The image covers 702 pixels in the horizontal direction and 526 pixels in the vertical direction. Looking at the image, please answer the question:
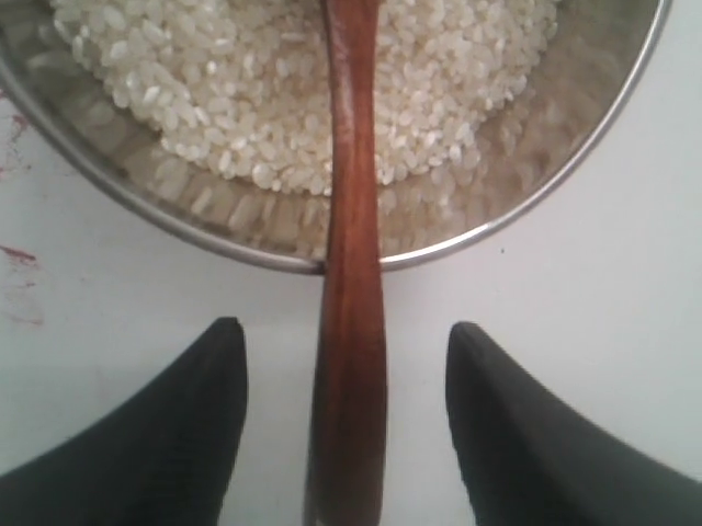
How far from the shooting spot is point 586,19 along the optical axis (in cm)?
14.2

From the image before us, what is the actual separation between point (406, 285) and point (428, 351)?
31mm

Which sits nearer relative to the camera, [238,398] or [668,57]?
[238,398]

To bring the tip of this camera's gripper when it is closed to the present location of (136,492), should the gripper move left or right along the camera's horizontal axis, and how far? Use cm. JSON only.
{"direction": "left", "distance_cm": 2.4}

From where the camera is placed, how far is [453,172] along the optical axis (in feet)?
0.487

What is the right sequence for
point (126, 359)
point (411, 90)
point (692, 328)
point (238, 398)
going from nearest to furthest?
point (238, 398) → point (411, 90) → point (126, 359) → point (692, 328)

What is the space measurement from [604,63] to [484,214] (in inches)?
1.95

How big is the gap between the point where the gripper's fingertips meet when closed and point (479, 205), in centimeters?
5.7

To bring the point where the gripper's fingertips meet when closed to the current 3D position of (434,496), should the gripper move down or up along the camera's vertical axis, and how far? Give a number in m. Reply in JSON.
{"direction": "down", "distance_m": 0.080}

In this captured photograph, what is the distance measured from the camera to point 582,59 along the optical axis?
0.143 meters

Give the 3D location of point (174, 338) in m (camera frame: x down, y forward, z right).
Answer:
(0.033, 0.179, -0.058)

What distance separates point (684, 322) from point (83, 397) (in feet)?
0.881

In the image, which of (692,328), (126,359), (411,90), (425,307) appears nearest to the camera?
(411,90)

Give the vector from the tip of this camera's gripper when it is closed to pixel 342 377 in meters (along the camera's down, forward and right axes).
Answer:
(-0.006, -0.020, -0.001)

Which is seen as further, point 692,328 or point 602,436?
point 692,328

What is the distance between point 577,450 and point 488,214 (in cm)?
7.4

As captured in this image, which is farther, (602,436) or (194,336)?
(194,336)

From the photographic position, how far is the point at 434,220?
138mm

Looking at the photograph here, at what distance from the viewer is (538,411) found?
0.084 m

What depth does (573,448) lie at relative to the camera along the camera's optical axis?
0.074 m

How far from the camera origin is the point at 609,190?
0.762 ft

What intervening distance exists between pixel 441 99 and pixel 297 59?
4.3 cm

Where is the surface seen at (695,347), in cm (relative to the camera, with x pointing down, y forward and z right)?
(5.6, 27.8, 17.6)

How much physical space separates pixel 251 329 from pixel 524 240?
11.5cm

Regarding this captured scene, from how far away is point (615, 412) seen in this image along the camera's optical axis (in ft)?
0.874

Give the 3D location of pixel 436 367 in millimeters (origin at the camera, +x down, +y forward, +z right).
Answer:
(53, 221, 35)

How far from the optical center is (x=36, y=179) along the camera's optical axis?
15.5 centimetres
